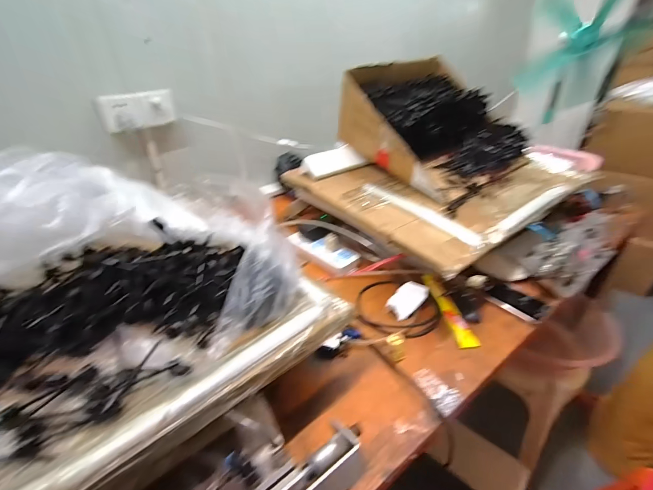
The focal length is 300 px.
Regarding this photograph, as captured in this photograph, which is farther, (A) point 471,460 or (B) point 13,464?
(A) point 471,460

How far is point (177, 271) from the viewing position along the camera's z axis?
427 mm

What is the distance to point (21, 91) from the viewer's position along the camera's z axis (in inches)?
33.88

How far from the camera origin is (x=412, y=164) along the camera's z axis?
0.741 meters

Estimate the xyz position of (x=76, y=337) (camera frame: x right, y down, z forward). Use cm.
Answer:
(-31.5, 11.6, 38.1)

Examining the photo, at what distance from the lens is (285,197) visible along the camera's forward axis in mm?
1090

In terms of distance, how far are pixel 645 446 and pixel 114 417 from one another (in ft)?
4.361

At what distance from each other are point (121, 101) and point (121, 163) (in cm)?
16.1

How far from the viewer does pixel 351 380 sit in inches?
20.07

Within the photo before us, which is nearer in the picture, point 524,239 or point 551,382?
point 524,239

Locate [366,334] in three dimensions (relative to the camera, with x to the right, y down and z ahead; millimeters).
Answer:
(76, 171, 580)

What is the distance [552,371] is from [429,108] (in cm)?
76.1

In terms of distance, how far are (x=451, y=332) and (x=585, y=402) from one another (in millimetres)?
1160

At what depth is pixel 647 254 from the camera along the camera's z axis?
1.563 m

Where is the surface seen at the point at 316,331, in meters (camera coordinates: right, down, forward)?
(-0.013, 0.114, 0.401)

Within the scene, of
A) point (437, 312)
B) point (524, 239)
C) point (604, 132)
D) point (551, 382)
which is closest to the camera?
point (437, 312)

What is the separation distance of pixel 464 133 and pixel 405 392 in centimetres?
71.5

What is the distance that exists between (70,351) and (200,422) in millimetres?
207

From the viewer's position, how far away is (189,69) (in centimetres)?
82.6

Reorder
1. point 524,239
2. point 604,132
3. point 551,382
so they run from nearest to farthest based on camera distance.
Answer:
point 524,239 → point 551,382 → point 604,132

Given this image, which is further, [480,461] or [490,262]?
[480,461]

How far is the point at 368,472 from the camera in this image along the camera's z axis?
1.257 feet

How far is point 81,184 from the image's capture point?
0.436 m
